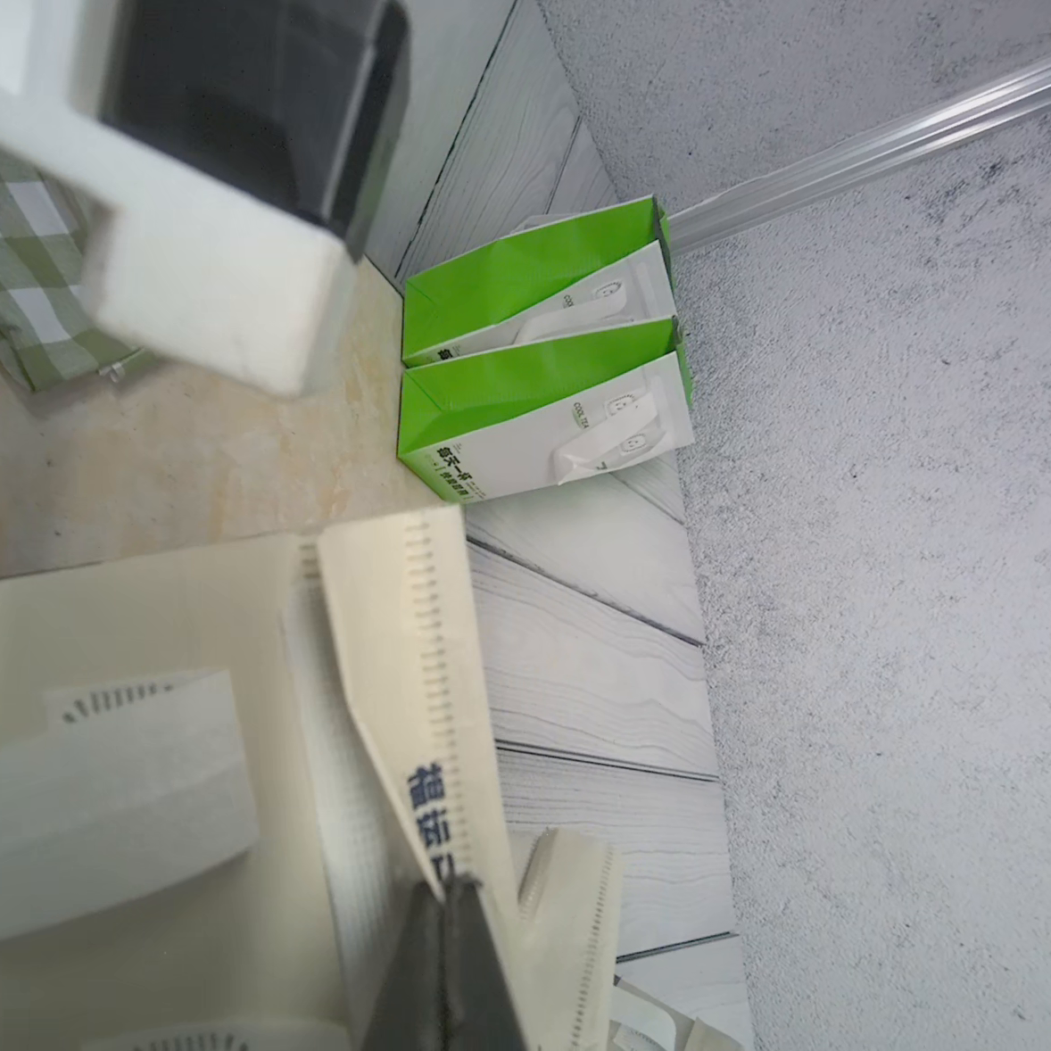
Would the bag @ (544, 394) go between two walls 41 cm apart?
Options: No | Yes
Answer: Yes
